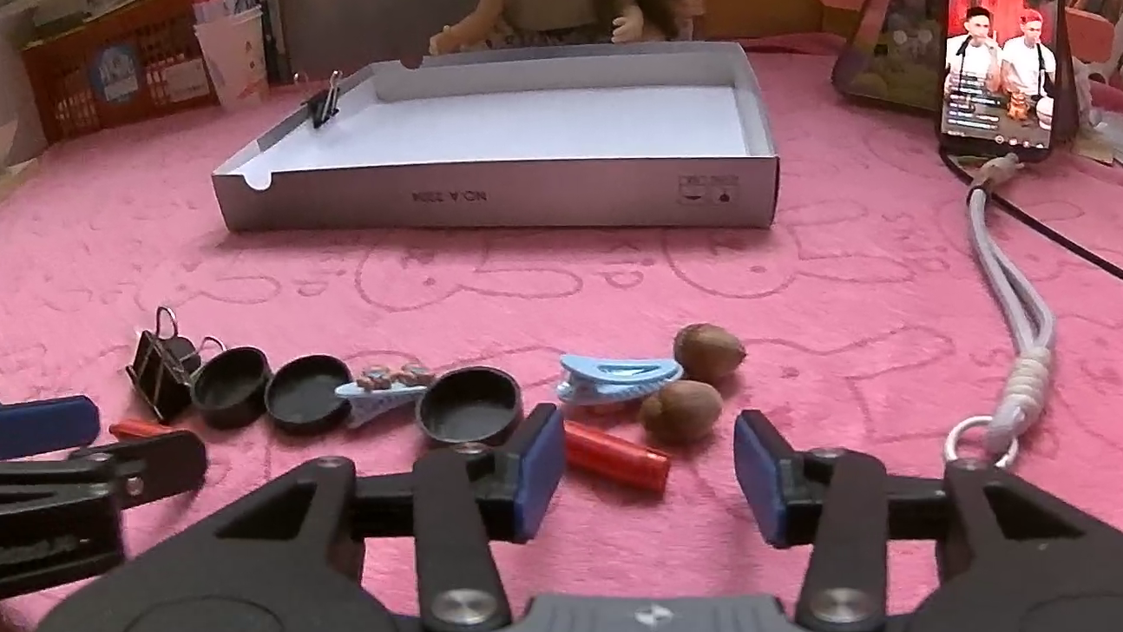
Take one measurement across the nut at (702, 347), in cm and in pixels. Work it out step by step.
True size ≈ 2.1 cm
Edges: (683, 328), (729, 374)
Apparent size = √((729 - 683)² + (374 - 328)²) = 65 px
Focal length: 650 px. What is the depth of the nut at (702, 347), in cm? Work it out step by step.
Depth = focal length × true size / apparent size = 650 × 2.1 / 65 = 21.0 cm
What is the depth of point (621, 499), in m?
0.170
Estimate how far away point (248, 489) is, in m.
0.167
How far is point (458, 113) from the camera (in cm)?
44.5
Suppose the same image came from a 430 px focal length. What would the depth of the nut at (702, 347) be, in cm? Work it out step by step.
Depth = focal length × true size / apparent size = 430 × 2.1 / 65 = 13.9 cm
